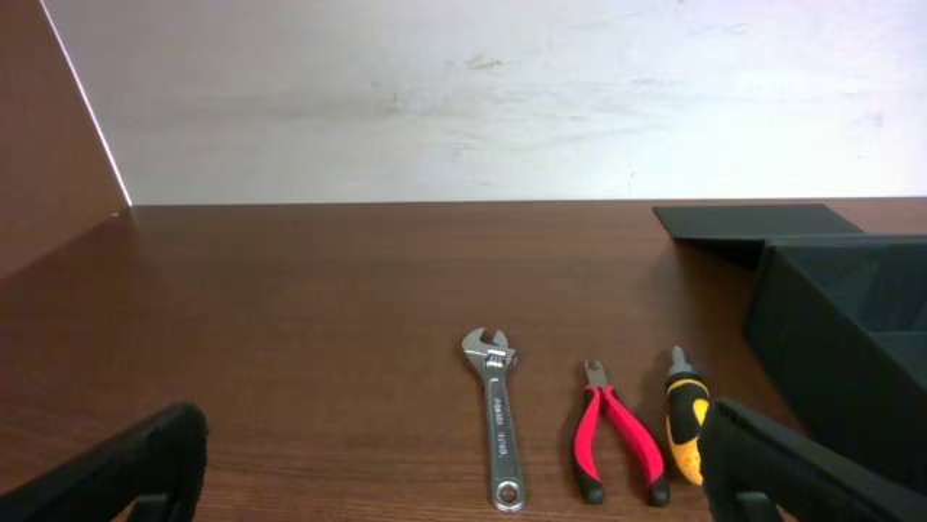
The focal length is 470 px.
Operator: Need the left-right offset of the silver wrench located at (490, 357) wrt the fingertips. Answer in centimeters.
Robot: 2 right
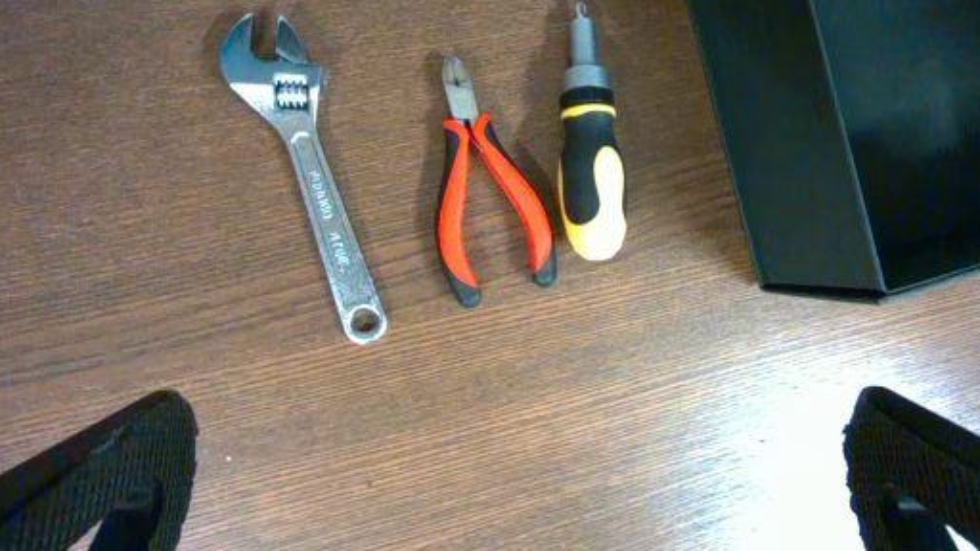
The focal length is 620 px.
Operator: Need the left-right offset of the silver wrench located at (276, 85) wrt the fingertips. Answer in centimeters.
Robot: 11 left
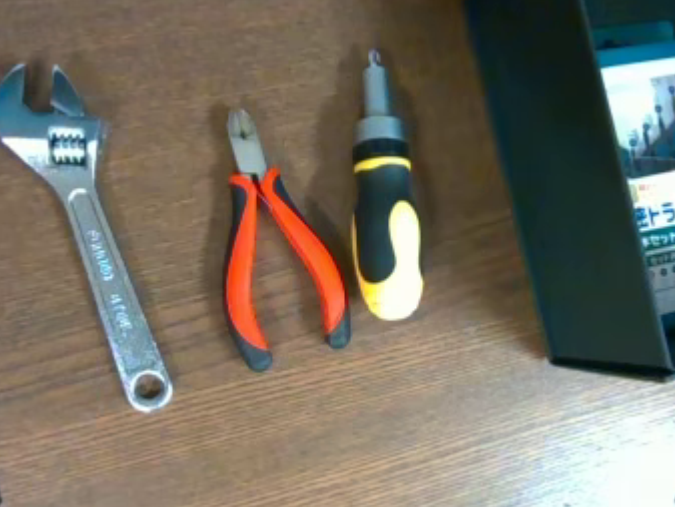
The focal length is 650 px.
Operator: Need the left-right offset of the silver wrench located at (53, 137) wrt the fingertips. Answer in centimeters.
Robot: 12 left
